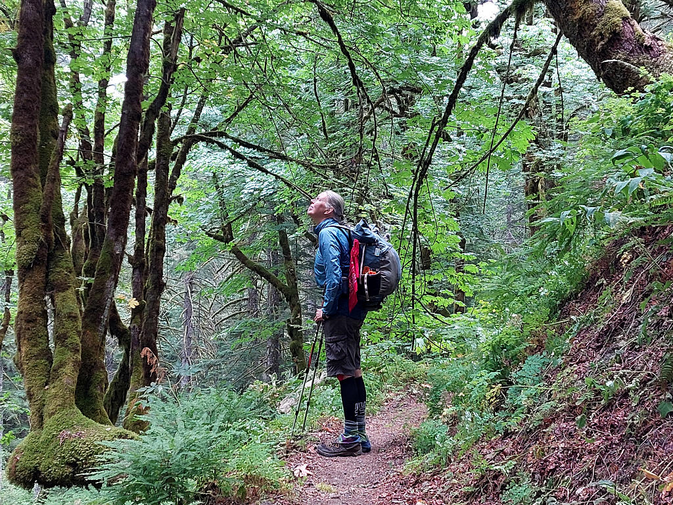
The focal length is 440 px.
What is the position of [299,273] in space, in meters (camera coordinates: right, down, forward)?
(-1.23, 0.69, 14.61)

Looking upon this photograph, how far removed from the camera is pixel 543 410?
302cm

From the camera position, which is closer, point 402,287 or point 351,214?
point 351,214

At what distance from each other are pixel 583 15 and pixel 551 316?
105 inches

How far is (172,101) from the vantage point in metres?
7.84

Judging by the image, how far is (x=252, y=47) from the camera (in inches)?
329

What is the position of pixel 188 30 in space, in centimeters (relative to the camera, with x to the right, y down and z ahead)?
(-232, -348, 689)

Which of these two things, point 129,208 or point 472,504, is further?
point 129,208

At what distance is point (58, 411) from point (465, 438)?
384cm

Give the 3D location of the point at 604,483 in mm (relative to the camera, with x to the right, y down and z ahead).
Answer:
(1291, 1114, 2119)

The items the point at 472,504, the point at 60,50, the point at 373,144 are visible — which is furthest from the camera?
the point at 60,50

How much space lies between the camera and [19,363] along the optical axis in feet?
16.0

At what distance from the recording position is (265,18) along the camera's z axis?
606 cm

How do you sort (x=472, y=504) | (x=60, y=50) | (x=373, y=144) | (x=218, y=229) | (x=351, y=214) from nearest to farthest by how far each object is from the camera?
(x=472, y=504) → (x=373, y=144) → (x=351, y=214) → (x=60, y=50) → (x=218, y=229)

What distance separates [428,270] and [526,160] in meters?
3.24

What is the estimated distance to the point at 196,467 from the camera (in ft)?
10.8

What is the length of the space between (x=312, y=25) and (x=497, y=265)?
475 cm

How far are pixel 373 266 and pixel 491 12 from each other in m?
8.90

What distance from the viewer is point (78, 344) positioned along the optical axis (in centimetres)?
481

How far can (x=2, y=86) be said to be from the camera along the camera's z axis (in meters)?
8.42

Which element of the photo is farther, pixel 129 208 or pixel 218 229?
pixel 218 229

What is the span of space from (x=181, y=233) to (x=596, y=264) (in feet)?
37.6

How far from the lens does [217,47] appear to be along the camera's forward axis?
7527 millimetres
